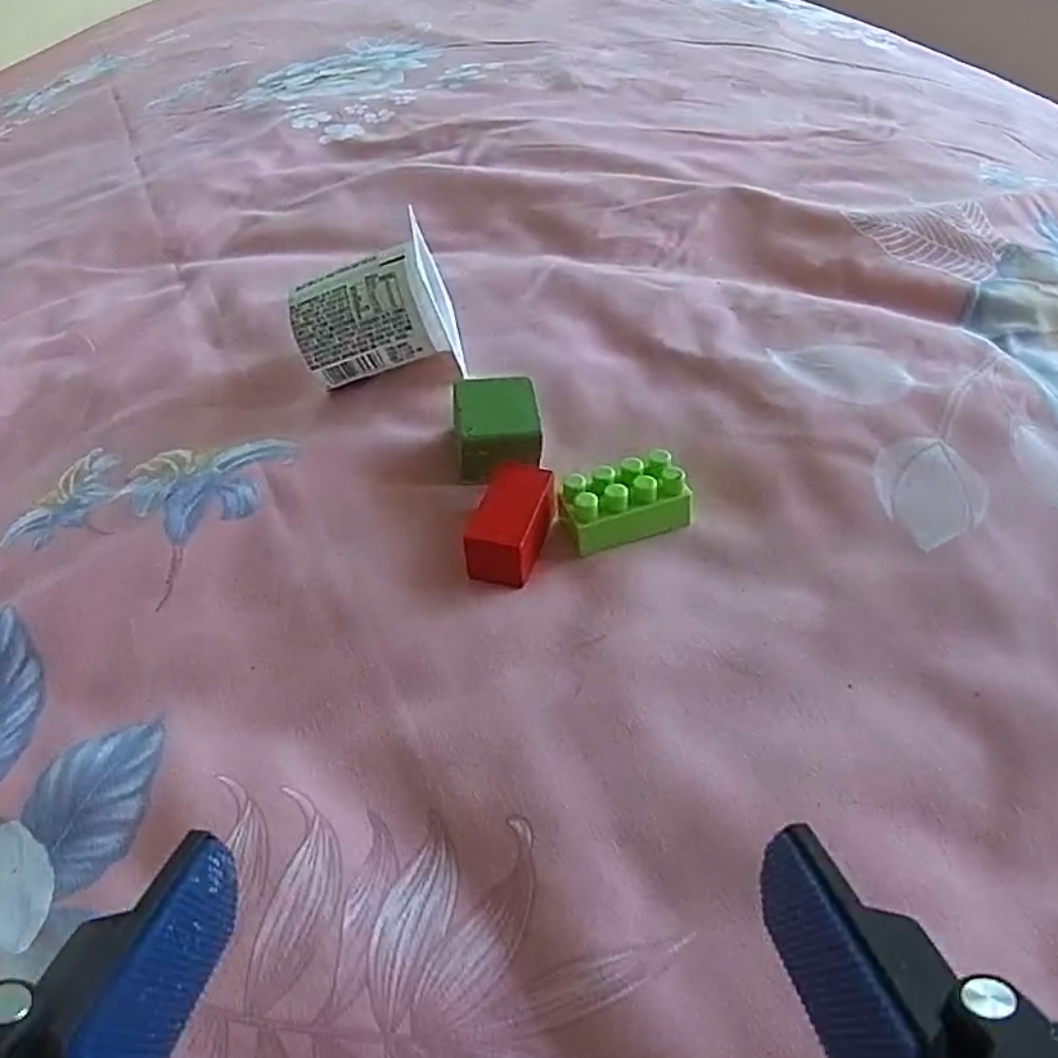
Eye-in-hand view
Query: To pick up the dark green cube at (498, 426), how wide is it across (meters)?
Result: 0.031 m
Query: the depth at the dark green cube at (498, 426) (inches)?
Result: 10.7 in
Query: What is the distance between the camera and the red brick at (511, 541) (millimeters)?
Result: 252 mm
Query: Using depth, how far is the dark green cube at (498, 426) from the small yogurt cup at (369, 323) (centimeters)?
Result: 7.5 cm
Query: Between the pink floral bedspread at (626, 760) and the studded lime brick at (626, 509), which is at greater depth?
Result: the studded lime brick
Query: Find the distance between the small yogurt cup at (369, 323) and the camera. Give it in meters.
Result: 0.293 m
